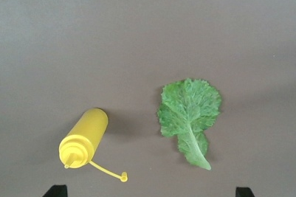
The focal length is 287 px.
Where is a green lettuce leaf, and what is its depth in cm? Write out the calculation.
Location: (190, 111)
Edge pixels: (182, 153), (193, 80)
Size in the image = sqrt((193 - 182)**2 + (153 - 80)**2) = 74 px
True size ~ 13.9 cm
Distance = focal length * true size / size in the image = 287 * 13.9 / 74 = 53.9 cm
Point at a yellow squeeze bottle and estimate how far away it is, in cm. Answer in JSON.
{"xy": [83, 137], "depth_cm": 39.1}
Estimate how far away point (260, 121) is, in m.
0.549
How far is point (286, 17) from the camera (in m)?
0.505
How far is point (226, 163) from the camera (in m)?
0.566
